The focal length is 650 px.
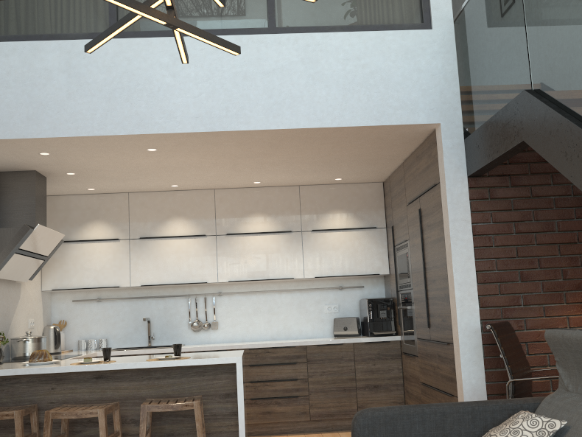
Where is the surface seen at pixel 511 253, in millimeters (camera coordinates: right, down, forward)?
(1530, 246, 4544)

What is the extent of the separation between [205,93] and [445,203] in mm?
1858

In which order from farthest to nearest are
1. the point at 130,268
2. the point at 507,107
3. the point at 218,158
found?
the point at 130,268 > the point at 218,158 > the point at 507,107

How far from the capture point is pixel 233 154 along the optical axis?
5232mm

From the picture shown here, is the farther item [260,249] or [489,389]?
[260,249]

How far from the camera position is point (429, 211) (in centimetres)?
503

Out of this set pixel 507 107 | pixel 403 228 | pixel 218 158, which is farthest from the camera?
pixel 403 228

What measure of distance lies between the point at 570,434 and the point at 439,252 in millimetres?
2221

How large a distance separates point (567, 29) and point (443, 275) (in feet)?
6.68

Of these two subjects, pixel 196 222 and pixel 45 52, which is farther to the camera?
pixel 196 222

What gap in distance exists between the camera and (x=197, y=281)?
6460mm

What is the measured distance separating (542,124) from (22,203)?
404cm

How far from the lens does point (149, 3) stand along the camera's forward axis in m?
2.03

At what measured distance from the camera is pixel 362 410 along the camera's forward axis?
310cm

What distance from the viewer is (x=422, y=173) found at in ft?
17.0

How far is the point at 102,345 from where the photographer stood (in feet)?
21.4

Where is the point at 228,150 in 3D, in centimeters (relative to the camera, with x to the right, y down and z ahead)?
(-49, -53, 511)

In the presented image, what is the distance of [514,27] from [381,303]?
324 cm

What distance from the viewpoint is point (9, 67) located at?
14.9 ft

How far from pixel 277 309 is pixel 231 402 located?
7.57 feet

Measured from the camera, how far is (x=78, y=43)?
4592 mm

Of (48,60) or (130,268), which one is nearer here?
(48,60)

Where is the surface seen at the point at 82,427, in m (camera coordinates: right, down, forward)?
(-1.42, 1.43, 4.43)
